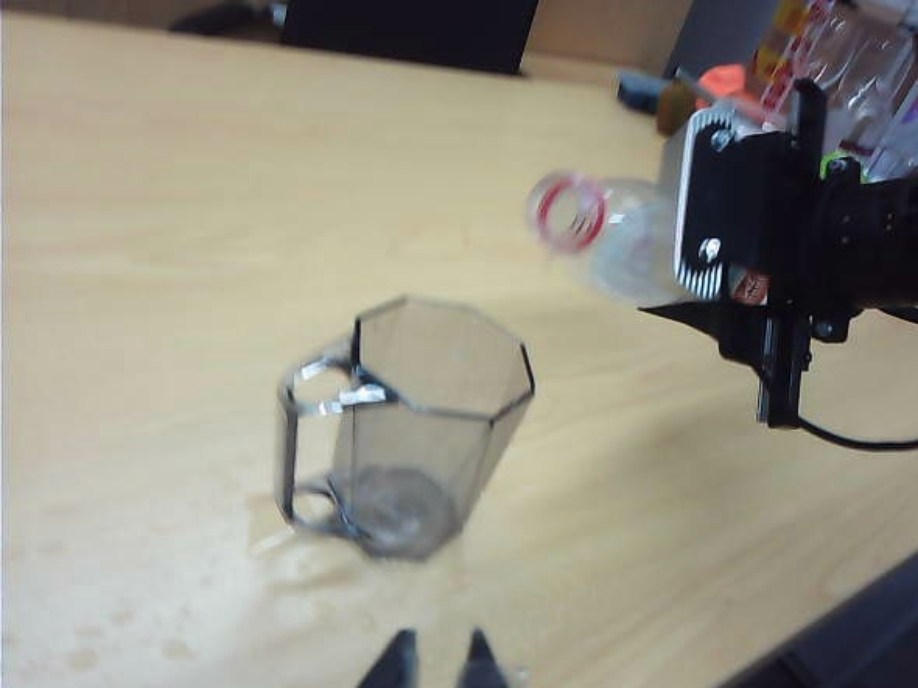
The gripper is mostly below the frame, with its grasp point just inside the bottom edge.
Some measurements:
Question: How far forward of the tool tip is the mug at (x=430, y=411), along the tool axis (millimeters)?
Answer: 164 millimeters or so.

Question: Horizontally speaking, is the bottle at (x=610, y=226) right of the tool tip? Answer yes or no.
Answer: yes

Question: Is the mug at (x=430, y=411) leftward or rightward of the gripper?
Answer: The mug at (x=430, y=411)? left.

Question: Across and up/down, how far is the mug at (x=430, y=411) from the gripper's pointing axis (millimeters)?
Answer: It's 23 millimeters to the left and 63 millimeters down in the gripper's frame.

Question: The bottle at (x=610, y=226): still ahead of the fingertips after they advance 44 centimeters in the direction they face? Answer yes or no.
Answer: no

